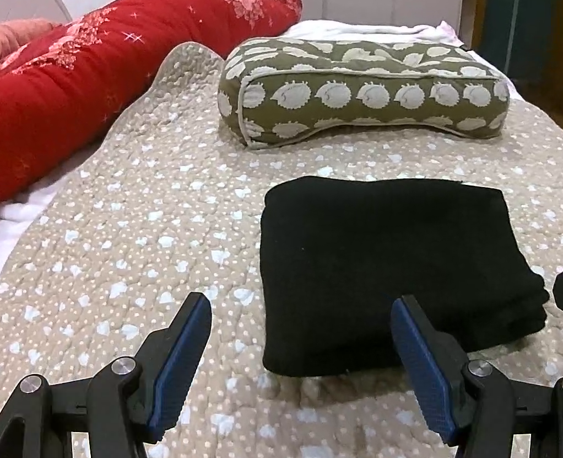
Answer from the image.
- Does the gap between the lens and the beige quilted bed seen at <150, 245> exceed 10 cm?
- yep
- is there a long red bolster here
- yep
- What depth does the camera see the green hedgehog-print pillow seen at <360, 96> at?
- 38.7 cm
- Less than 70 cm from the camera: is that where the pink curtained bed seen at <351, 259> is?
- This photo doesn't show any pink curtained bed.
